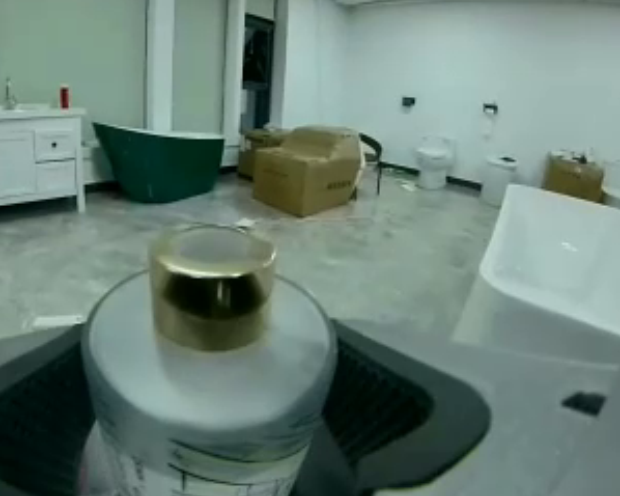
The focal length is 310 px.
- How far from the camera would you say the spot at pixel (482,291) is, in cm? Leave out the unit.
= 75.0
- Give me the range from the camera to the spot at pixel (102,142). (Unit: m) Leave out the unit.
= 1.996
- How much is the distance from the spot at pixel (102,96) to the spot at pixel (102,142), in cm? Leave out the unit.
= 66.9
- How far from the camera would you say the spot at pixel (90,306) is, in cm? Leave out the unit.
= 119.1
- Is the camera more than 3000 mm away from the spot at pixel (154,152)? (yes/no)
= no
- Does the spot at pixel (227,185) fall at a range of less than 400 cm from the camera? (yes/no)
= yes
